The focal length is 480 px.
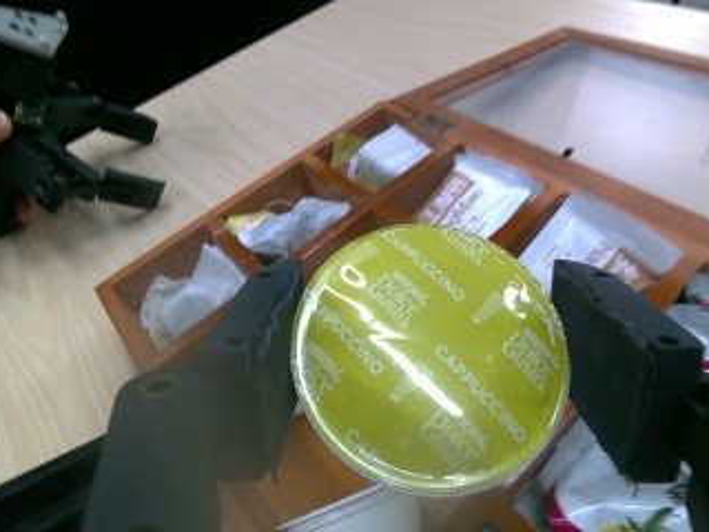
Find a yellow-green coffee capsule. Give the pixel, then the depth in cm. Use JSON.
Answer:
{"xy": [428, 355], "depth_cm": 8.3}

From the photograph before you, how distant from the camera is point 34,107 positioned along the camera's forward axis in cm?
33.3

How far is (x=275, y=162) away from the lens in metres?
0.372

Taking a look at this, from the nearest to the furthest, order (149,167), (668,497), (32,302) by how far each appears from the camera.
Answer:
1. (668,497)
2. (32,302)
3. (149,167)

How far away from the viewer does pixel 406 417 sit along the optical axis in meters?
0.080

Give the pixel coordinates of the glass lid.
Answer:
(625, 118)

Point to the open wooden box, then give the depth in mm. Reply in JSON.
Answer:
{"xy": [125, 300], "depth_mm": 249}

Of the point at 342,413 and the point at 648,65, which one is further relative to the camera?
the point at 648,65

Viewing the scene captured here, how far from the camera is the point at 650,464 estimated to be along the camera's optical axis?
70 mm

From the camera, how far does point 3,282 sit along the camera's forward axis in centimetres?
34.7

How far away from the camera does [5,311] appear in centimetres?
32.7

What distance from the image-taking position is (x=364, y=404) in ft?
0.266

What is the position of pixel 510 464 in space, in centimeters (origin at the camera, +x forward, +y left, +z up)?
(7.7, -2.6, -3.2)

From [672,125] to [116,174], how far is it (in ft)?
1.208

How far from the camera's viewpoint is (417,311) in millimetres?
86

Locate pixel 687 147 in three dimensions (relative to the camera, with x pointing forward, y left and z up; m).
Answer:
(0.279, -0.203, 0.072)

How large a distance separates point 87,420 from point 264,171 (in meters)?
0.200

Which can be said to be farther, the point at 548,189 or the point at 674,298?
the point at 548,189

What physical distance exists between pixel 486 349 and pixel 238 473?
45 millimetres

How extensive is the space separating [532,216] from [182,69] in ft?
2.357
